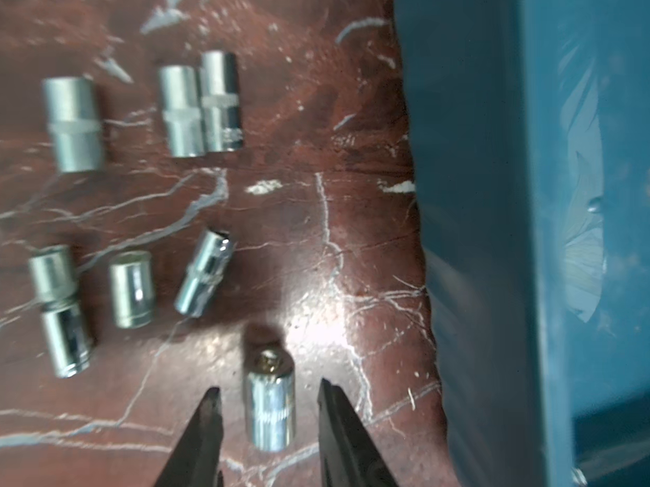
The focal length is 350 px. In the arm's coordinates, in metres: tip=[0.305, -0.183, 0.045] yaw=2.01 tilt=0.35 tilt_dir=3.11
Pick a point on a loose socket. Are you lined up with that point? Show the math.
Loose socket: at (268, 416)
Spot straight below the gripper: (259, 338)
Offset right in the picture ≈ 0.001 m
Offset up in the picture ≈ -0.021 m
Picture right, in the arm's axes = (cos(yaw), sin(yaw)) = (cos(2.01), sin(2.01)) = (-0.425, 0.905)
Picture up, in the arm's axes = (-sin(yaw), cos(yaw)) = (-0.905, -0.425)
Move = offset right × picture right + offset up × picture up = 0.001 × (-0.425, 0.905) + (-0.021) × (-0.905, -0.425) = (0.019, 0.010) m
New position = tip + move = (0.305, -0.183) + (0.019, 0.010) = (0.324, -0.173) m
Length of the move = √(0.019² + 0.010²) = 0.021 m
Lined up (within 0.02 m)? 0.021 ≥ 0.02, so no
